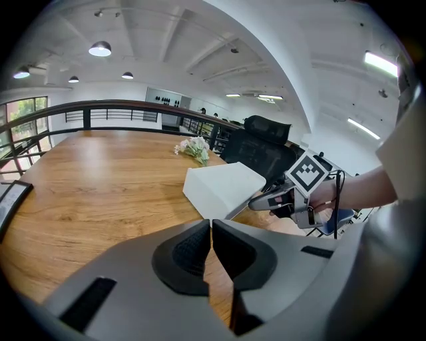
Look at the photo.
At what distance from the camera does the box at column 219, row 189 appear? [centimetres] 22.1 centimetres
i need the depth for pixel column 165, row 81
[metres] 3.766 metres
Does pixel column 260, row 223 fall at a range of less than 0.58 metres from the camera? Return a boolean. True
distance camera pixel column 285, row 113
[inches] 136.1 inches
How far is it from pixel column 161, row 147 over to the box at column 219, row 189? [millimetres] 424 millimetres
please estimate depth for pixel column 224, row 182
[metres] 0.250 metres
